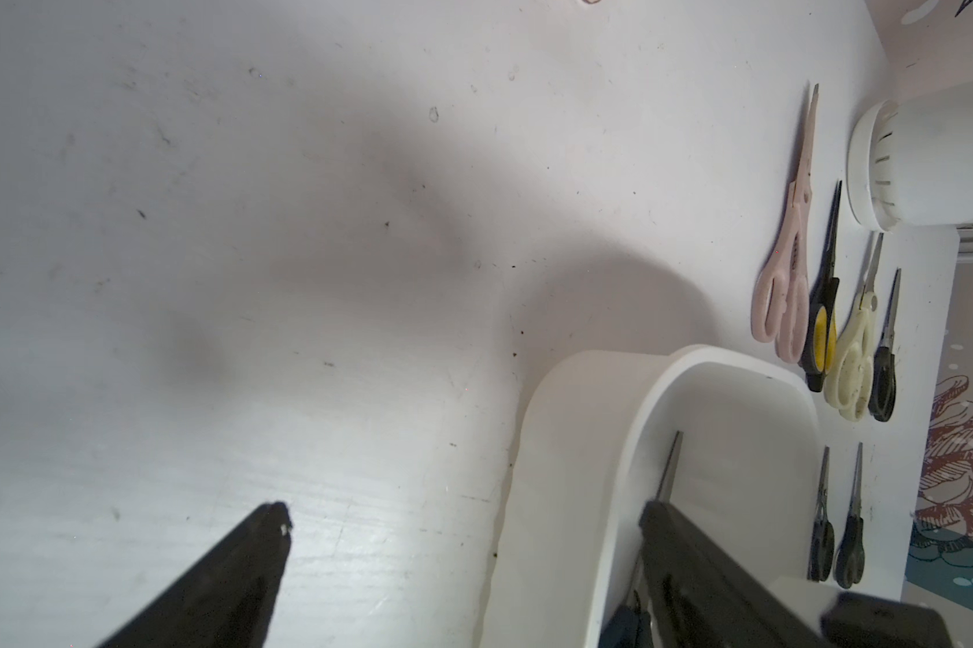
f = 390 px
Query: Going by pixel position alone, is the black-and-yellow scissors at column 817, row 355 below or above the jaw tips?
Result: Above
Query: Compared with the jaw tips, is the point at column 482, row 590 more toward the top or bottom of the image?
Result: Bottom
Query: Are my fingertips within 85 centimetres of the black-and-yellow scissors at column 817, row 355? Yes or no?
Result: Yes
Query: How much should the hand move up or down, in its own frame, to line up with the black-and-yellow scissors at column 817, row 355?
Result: Down: 10.2 centimetres
